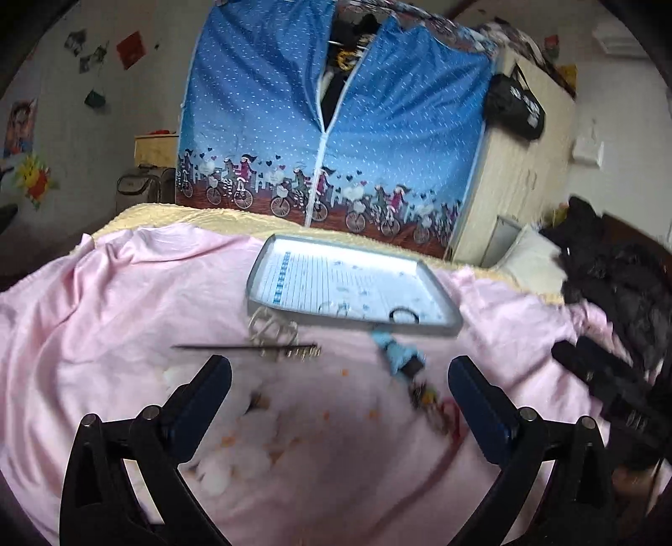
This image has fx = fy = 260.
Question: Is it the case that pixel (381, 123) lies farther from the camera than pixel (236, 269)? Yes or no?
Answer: yes

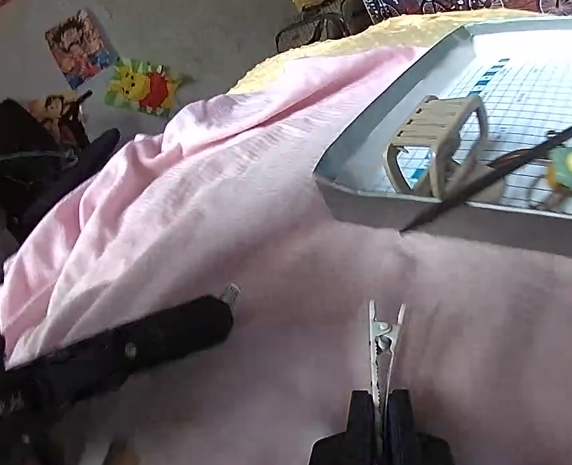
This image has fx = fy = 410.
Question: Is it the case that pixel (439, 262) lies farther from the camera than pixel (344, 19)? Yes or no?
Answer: no

